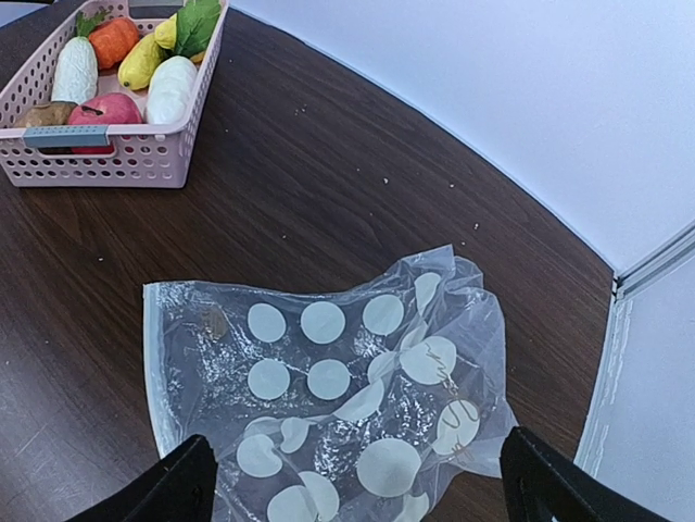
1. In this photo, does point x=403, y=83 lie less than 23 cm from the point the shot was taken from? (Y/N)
N.
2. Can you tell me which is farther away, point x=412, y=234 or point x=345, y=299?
Point x=412, y=234.
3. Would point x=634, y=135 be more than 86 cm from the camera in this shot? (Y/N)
N.
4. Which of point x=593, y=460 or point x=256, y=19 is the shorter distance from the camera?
Point x=593, y=460.
